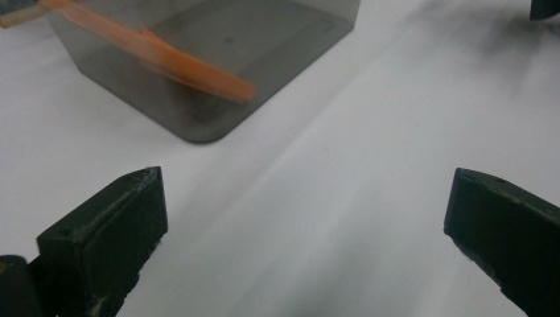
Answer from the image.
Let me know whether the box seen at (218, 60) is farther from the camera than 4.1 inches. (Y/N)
Y

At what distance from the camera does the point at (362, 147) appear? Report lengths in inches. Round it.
8

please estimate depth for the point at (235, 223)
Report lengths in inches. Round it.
6

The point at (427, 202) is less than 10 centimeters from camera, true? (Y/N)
N

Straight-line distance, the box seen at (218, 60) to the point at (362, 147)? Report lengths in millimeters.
110

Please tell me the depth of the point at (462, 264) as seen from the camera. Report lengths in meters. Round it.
0.15

